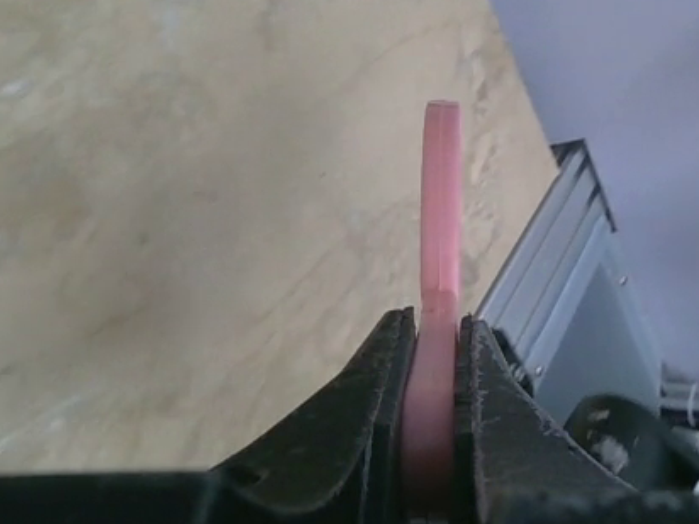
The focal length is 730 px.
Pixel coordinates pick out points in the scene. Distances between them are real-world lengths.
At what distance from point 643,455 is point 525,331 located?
0.560 feet

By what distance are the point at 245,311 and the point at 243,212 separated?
0.05 meters

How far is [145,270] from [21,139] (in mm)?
70

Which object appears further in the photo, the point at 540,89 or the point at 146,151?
the point at 540,89

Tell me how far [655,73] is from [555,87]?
8.3 cm

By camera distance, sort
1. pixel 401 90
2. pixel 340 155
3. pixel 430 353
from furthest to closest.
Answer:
pixel 401 90 → pixel 340 155 → pixel 430 353

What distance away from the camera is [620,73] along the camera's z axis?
1.744ft

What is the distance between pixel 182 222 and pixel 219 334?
5.4 centimetres

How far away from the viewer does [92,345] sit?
31.0 centimetres

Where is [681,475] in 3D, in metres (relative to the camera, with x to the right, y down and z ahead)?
(0.173, 0.112, 0.364)

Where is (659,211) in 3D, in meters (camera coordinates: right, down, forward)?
(0.268, -0.043, 0.597)

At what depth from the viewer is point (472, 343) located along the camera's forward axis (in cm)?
12.3

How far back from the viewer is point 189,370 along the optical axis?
340mm

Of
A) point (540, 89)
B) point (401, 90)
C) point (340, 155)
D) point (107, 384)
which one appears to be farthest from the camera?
point (540, 89)

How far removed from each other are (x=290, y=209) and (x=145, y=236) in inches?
3.17

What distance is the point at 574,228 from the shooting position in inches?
23.19

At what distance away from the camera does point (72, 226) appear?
304 millimetres

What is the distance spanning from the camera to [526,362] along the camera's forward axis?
0.52m

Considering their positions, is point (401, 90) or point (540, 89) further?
point (540, 89)

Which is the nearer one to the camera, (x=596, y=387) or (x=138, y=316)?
(x=138, y=316)

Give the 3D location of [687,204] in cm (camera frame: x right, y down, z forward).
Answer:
(28.5, -4.8, 57.7)

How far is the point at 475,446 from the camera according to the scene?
0.08m

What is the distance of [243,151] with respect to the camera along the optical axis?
1.184ft
